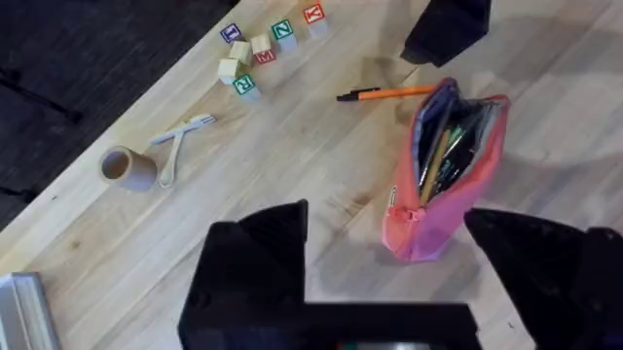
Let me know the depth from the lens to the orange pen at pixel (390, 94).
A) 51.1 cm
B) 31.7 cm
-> A) 51.1 cm
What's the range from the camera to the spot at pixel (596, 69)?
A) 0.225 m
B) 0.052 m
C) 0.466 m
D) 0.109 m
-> C) 0.466 m
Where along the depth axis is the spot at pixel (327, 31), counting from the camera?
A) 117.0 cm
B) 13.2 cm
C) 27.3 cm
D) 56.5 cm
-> D) 56.5 cm
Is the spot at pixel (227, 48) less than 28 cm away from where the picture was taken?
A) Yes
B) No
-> B) No
